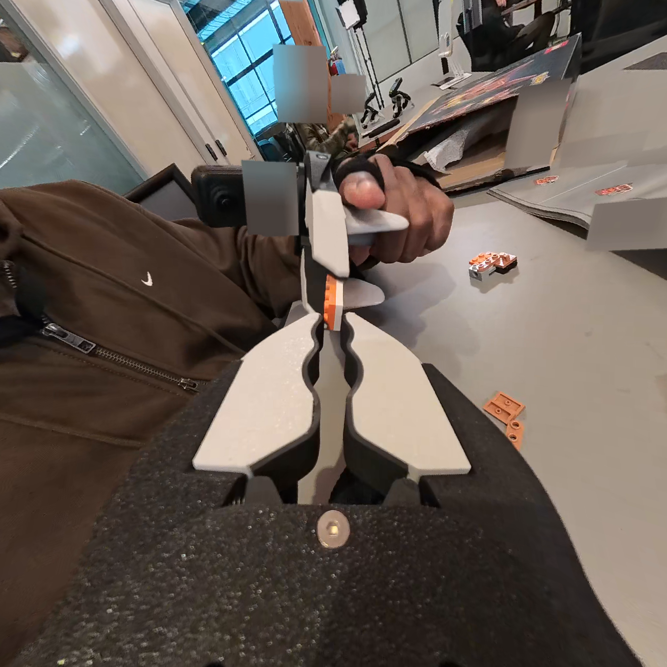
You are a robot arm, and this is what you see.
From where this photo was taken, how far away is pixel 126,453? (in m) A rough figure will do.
0.21 m

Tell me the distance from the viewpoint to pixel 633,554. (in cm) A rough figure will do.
11 cm

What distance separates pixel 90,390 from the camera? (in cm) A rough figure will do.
22 cm

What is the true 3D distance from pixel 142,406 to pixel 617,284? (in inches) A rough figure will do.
15 in

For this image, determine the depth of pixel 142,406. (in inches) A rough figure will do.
9 in

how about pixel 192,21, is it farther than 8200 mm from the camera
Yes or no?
no

